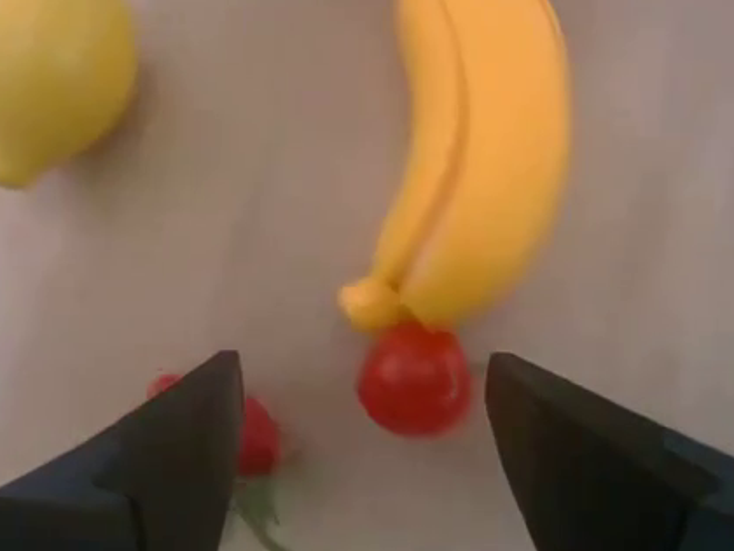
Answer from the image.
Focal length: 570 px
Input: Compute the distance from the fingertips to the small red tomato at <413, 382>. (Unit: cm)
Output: around 2.0 cm
